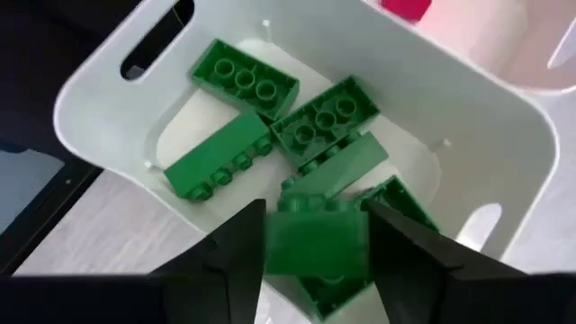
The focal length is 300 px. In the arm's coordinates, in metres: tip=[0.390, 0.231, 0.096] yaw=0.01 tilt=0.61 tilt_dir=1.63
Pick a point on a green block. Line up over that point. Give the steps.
Green block: at (317, 242)
Going straight down, the gripper lands at: (314, 213)
Offset right in the image ≈ -0.001 m
Offset up in the image ≈ -0.011 m
Image right, in the arm's axes = (cos(yaw), sin(yaw)) = (cos(0.01), sin(0.01)) = (1.000, 0.010)
Image up, in the arm's axes = (-sin(yaw), cos(yaw)) = (-0.010, 1.000)
Move = offset right · image right + offset up · image up = -0.001 · (1.000, 0.010) + (-0.011) · (-0.010, 1.000) = (-0.001, -0.011) m
Goal = tip + move = (0.390, 0.231) + (-0.001, -0.011) = (0.389, 0.220) m
Length of the move = √((-0.001)² + (-0.011)²) = 0.011 m
Lined up before moving (within 0.02 m)? 0.011 < 0.02, so yes
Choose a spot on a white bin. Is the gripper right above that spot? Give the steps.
White bin: at (99, 94)
Going straight down, the gripper lands at: (314, 213)
Offset right in the image ≈ -0.103 m
Offset up in the image ≈ 0.058 m
Image right, in the arm's axes = (cos(yaw), sin(yaw)) = (cos(0.01), sin(0.01)) = (1.000, 0.010)
Image up, in the arm's axes = (-sin(yaw), cos(yaw)) = (-0.010, 1.000)
Move = offset right · image right + offset up · image up = -0.103 · (1.000, 0.010) + 0.058 · (-0.010, 1.000) = (-0.104, 0.057) m
Goal = tip + move = (0.390, 0.231) + (-0.104, 0.057) = (0.286, 0.288) m
Length of the move = √((-0.104)² + 0.057²) = 0.119 m
Lined up (within 0.02 m)? 0.119 ≥ 0.02, so no
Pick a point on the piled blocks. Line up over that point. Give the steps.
Piled blocks: at (269, 121)
Going straight down, the gripper lands at: (314, 213)
Offset right in the image ≈ -0.023 m
Offset up in the image ≈ 0.061 m
Image right, in the arm's axes = (cos(yaw), sin(yaw)) = (cos(0.01), sin(0.01)) = (1.000, 0.010)
Image up, in the arm's axes = (-sin(yaw), cos(yaw)) = (-0.010, 1.000)
Move = offset right · image right + offset up · image up = -0.023 · (1.000, 0.010) + 0.061 · (-0.010, 1.000) = (-0.024, 0.061) m
Goal = tip + move = (0.390, 0.231) + (-0.024, 0.061) = (0.366, 0.292) m
Length of the move = √((-0.024)² + 0.061²) = 0.066 m
Lined up before moving (within 0.02 m)? 0.066 ≥ 0.02, so no
